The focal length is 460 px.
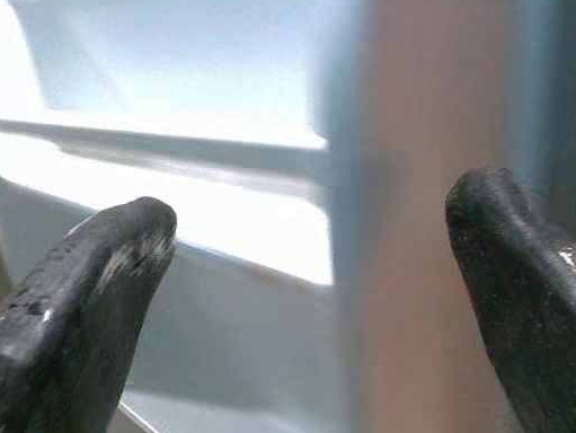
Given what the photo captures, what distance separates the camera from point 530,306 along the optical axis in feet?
0.232

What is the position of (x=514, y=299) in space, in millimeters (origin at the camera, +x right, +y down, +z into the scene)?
(37, 13, 75)

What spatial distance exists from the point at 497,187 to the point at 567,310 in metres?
0.028

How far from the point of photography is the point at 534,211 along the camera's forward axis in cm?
8.2

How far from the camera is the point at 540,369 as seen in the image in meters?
0.070

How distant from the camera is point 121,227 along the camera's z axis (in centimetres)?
7.9

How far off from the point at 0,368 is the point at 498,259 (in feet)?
0.249

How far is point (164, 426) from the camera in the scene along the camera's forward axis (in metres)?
0.359

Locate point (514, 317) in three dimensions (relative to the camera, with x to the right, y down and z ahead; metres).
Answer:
(0.037, 0.016, 0.075)

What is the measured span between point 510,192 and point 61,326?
0.077 metres

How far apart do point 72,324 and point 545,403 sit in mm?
70

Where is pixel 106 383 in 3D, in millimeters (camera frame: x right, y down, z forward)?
(-29, 27, 73)

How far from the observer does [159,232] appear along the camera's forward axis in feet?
0.307

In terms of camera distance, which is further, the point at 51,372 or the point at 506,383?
the point at 506,383

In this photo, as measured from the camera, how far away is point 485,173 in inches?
3.56

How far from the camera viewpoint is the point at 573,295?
0.064 metres

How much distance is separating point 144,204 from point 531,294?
0.071m

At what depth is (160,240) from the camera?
94 mm
